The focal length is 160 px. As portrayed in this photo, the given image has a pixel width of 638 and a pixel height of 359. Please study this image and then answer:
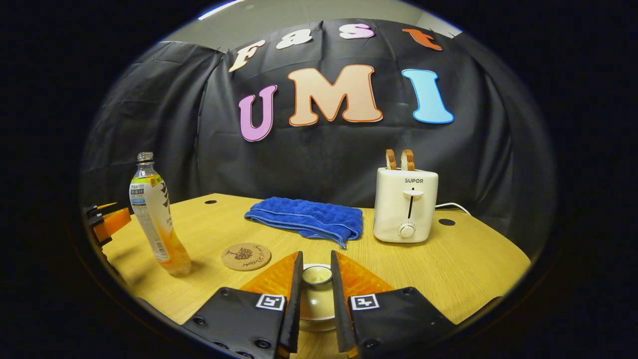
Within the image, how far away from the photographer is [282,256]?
0.267 meters

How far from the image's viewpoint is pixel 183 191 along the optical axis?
2.386ft

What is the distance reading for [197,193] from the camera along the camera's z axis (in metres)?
0.811

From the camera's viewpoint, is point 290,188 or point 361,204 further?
point 290,188

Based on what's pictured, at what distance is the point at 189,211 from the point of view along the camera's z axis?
1.511 feet

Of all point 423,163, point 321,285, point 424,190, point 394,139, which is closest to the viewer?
point 321,285

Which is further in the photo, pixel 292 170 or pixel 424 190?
pixel 292 170

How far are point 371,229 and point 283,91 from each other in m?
0.723

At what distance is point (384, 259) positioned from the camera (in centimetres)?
25.0

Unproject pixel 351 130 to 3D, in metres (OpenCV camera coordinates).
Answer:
(0.126, -0.228, 0.577)

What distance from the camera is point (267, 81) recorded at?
639mm

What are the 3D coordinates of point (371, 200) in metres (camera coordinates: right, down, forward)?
(0.208, 0.079, 0.597)

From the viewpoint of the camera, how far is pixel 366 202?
23.92 inches

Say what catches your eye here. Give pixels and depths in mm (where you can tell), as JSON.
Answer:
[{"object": "teacup lid", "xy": [316, 275], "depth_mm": 108}, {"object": "uncapped water bottle", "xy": [154, 214]}, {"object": "coaster", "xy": [246, 256], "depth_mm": 244}, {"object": "toaster", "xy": [405, 204], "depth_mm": 277}]

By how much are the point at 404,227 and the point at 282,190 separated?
1.948ft

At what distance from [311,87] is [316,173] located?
424 mm

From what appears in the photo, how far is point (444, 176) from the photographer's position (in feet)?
1.498

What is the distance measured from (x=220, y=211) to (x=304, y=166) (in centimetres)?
40.6
